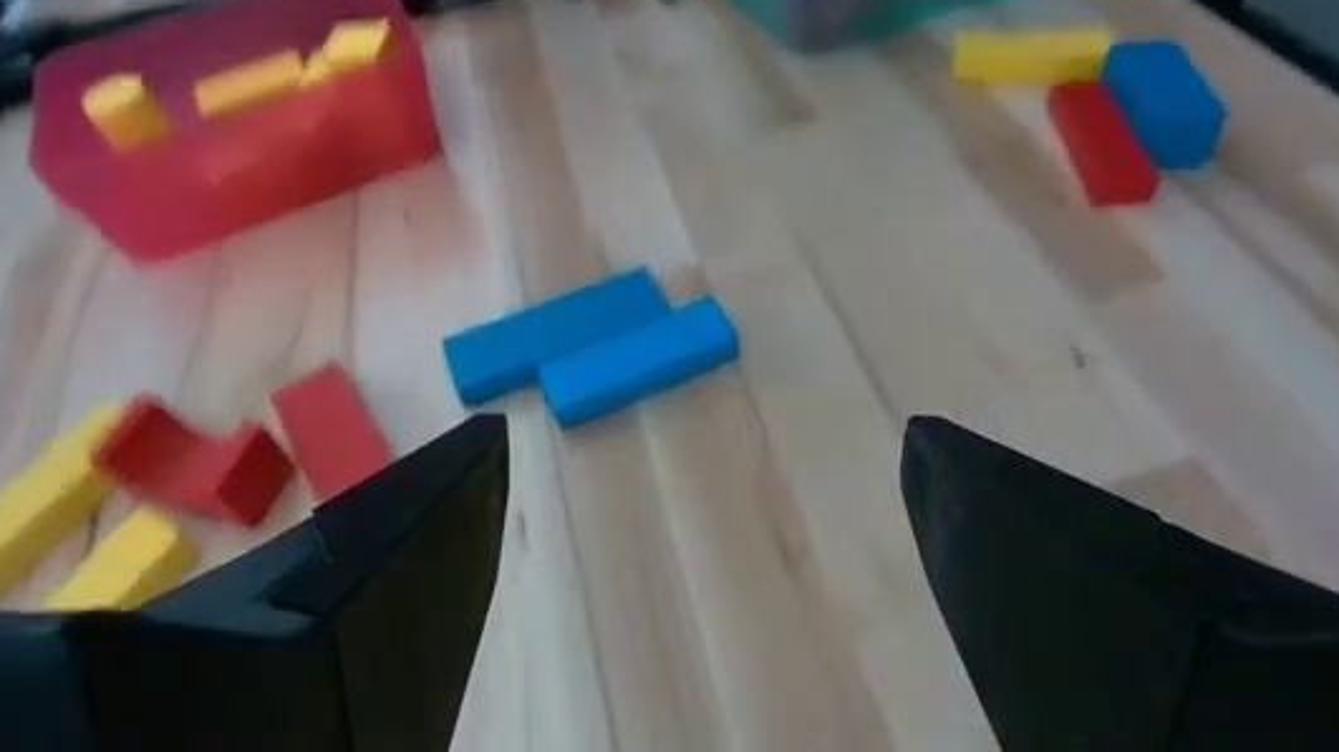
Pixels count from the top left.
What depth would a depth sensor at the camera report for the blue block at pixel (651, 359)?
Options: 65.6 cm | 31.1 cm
31.1 cm

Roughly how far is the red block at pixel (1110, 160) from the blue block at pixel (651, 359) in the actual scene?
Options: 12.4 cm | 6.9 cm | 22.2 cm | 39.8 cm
22.2 cm

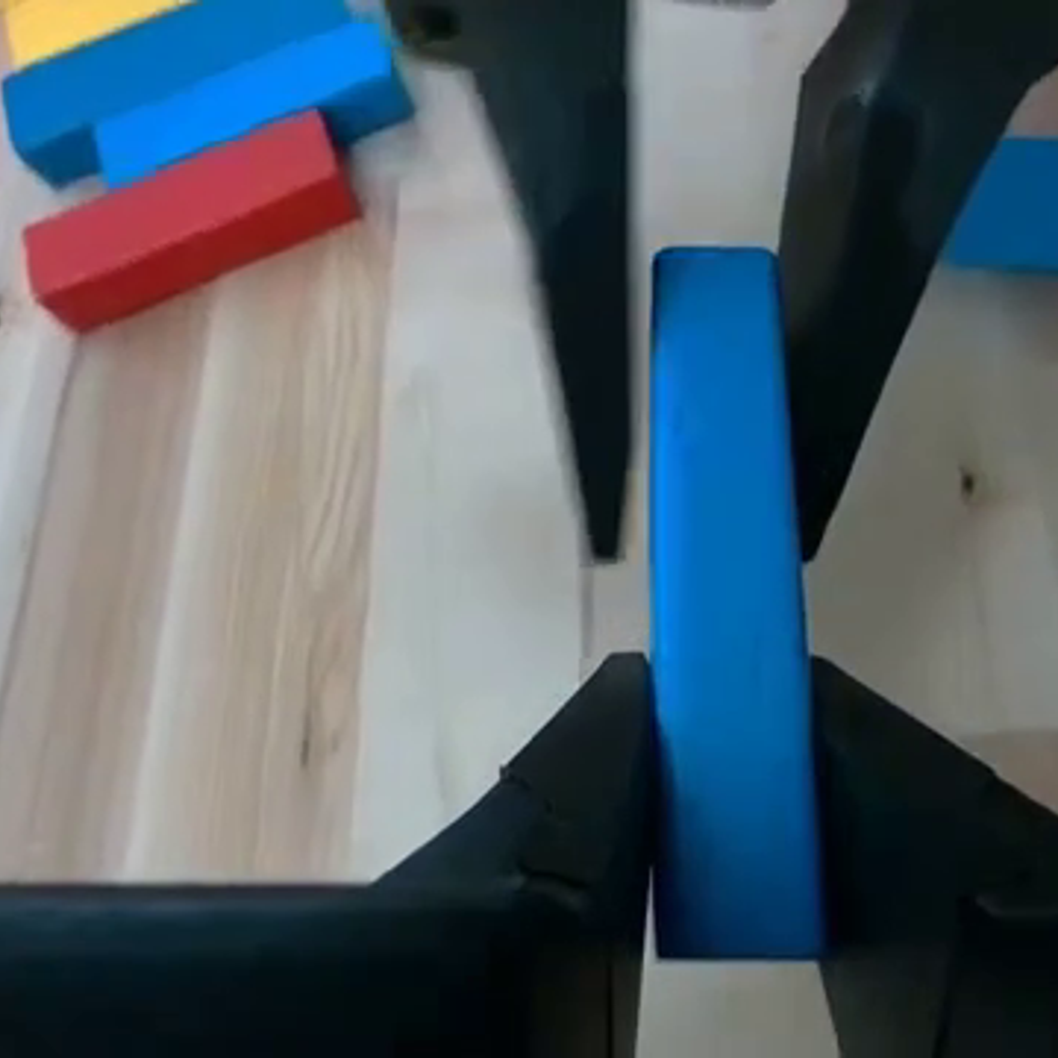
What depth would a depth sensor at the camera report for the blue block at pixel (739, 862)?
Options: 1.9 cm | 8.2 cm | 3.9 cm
8.2 cm

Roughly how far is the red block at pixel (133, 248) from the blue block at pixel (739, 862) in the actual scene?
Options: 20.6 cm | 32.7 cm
20.6 cm

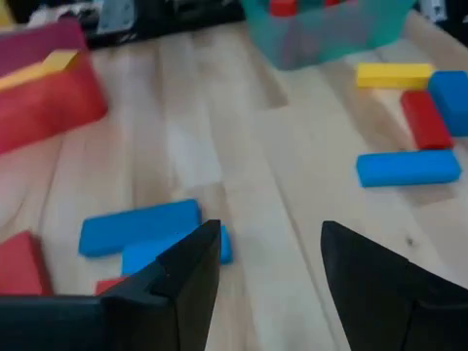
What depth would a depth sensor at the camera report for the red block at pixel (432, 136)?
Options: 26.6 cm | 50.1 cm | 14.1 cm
26.6 cm

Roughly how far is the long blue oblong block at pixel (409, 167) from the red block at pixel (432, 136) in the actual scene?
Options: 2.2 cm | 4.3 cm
4.3 cm

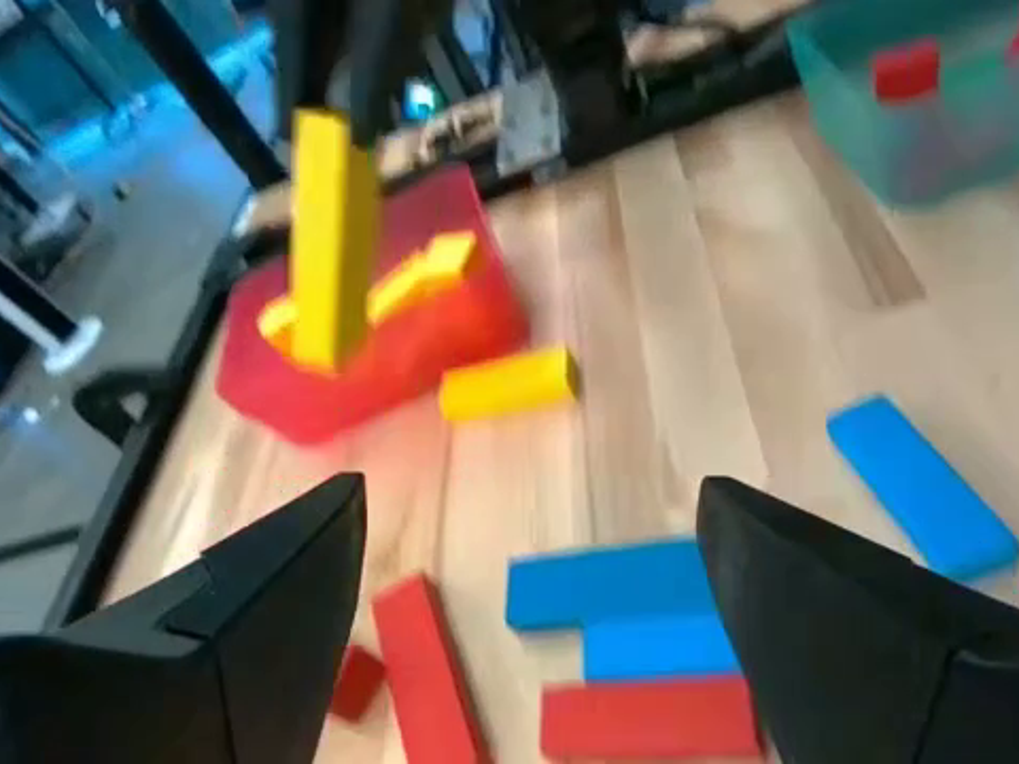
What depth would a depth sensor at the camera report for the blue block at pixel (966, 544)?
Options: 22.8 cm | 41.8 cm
22.8 cm

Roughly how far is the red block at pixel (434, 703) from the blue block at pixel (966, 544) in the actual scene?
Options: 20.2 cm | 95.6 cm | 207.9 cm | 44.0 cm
20.2 cm

